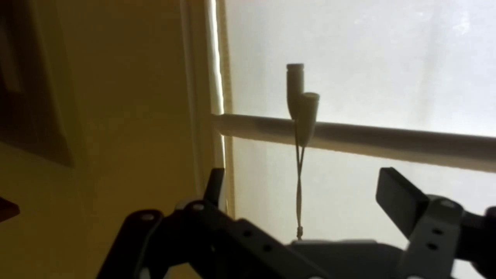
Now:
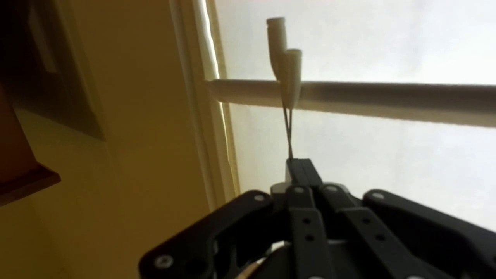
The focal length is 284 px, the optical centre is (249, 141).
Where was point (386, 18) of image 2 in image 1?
[400, 71]
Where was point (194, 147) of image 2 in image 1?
[192, 180]
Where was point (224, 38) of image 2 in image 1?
[233, 74]
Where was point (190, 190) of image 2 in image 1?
hidden
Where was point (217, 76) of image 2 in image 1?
[222, 110]
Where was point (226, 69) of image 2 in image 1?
[233, 104]
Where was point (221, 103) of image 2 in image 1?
[223, 136]
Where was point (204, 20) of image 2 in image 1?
[215, 56]
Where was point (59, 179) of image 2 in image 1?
[17, 212]
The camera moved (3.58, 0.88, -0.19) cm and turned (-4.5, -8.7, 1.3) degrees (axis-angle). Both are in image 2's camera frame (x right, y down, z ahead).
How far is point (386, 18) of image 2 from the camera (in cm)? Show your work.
Match in image 1: (400, 71)
Lens distortion: small
With the camera's turn undone = (400, 71) rotated by (4.5, 8.7, -1.3) degrees = (463, 34)
Shift in x = 463 − 386 = 77 px
Pixels from centre = 463 − 249 = 214 px
Depth = (focal length × move right − pixels from centre × move ahead) ÷ shift = (284 × 3.58 − 214 × (-0.19)) ÷ 77 = (1016.72 − (-40.66)) ÷ 77 = 1057.38 ÷ 77 = 13.7 cm
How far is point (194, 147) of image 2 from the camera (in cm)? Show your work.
Match in image 1: (192, 180)
Lens distortion: small
With the camera's turn undone = (192, 180) rotated by (4.5, 8.7, -1.3) degrees = (237, 158)
Shift in x = 237 − 194 = 43 px
Pixels from centre = 237 − 249 = -12 px
Depth = (focal length × move right − pixels from centre × move ahead) ÷ shift = (284 × 3.58 − (-12) × (-0.19)) ÷ 43 = (1016.72 − 2.28) ÷ 43 = 1014.44 ÷ 43 = 23.6 cm
